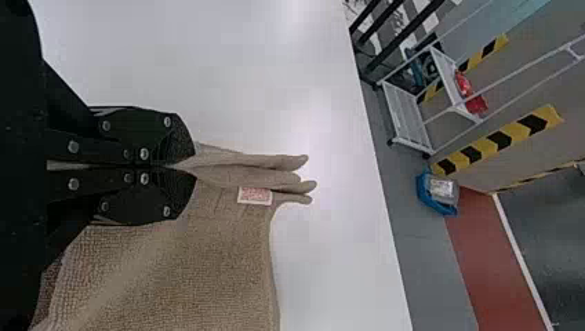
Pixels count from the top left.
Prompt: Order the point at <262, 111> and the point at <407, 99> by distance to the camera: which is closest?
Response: point at <262, 111>

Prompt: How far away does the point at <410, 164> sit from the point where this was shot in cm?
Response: 213

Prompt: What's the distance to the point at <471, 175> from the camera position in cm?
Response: 227

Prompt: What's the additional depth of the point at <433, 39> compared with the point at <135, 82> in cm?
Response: 226

